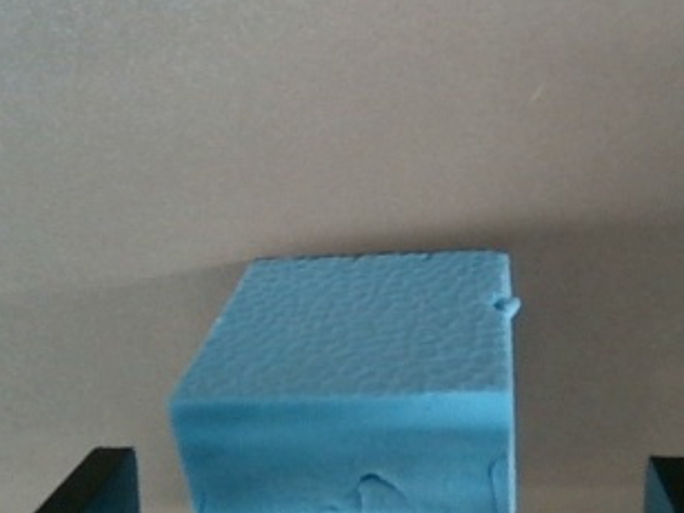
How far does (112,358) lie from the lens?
0.699ft

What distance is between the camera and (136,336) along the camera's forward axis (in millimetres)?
209

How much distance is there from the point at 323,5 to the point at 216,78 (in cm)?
2.8

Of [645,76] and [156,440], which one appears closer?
[645,76]

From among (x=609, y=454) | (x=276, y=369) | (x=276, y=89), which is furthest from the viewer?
(x=609, y=454)

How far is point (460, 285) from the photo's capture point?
6.69 inches

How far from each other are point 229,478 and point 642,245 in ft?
0.319

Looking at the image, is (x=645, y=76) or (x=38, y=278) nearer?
(x=645, y=76)

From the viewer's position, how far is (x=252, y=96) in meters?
0.182

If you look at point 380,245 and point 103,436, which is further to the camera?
point 103,436

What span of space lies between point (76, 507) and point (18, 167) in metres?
0.088

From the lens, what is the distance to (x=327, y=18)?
173 mm

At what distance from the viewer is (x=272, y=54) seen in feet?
0.582

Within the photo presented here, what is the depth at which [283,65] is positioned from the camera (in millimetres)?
178

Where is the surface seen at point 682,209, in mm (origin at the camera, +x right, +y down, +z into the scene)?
(73, -10, 176)

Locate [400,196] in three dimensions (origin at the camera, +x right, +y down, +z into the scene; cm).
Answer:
(1.3, -1.3, 18.5)

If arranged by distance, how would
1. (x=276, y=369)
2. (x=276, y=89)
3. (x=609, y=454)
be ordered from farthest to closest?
(x=609, y=454) → (x=276, y=89) → (x=276, y=369)

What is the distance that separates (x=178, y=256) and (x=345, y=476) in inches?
2.96

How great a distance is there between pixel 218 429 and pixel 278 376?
0.041 ft

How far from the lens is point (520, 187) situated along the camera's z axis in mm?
180

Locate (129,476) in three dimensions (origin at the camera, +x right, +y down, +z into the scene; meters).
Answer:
(-0.036, 0.037, 0.156)

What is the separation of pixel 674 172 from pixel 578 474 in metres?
0.078

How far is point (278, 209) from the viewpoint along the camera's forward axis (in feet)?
0.627
